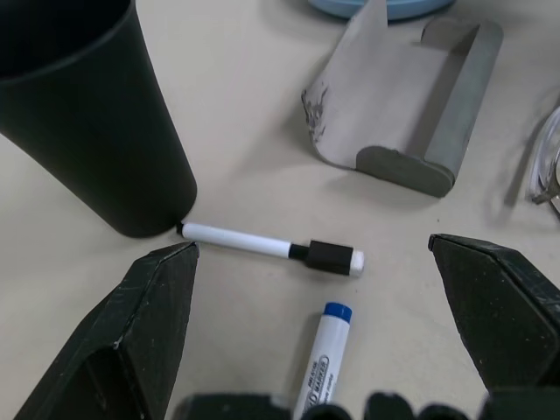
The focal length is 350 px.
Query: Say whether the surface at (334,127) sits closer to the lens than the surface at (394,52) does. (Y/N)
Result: Y
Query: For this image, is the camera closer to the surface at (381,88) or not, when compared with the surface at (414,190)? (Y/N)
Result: N
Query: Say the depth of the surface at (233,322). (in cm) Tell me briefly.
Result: It's roughly 17.0 centimeters from the lens.
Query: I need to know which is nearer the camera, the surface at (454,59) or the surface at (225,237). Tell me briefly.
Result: I'd say the surface at (225,237).
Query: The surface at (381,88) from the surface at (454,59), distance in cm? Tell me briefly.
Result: Best guess: 6.5 centimeters.
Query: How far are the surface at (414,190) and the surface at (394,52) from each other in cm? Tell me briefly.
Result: Just about 13.6 centimeters.
